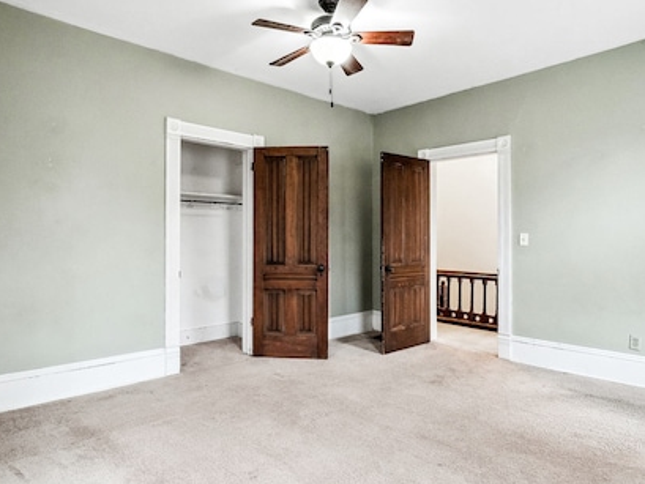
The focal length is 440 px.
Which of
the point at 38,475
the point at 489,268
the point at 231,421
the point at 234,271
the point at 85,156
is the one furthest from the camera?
the point at 489,268

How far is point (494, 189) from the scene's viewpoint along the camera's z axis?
25.7 feet

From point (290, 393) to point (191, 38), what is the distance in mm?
3106

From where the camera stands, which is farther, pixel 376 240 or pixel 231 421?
pixel 376 240

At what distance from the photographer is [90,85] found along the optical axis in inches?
143

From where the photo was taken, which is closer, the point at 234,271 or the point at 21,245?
the point at 21,245

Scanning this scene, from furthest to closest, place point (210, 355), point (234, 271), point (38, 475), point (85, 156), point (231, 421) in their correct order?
point (234, 271), point (210, 355), point (85, 156), point (231, 421), point (38, 475)

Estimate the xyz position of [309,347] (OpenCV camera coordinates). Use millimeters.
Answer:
(-139, 1140, 4639)

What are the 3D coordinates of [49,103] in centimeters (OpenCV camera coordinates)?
(-210, -106, 340)

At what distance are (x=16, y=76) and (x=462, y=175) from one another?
684 cm

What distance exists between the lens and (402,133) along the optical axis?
5.75 meters

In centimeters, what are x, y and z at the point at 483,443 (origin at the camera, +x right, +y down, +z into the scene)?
(98, 123, 263)

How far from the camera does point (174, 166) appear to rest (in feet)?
13.4

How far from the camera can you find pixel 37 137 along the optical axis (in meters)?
3.33

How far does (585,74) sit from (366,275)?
3220mm

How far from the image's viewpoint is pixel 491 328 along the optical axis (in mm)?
6410

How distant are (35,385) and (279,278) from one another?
7.79ft

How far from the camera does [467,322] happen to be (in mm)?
6839

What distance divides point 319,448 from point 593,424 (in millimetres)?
1893

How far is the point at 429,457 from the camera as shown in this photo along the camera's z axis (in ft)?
8.00

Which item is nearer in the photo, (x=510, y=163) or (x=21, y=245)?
(x=21, y=245)

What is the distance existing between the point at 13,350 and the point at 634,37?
5555 mm

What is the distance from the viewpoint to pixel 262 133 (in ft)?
16.0
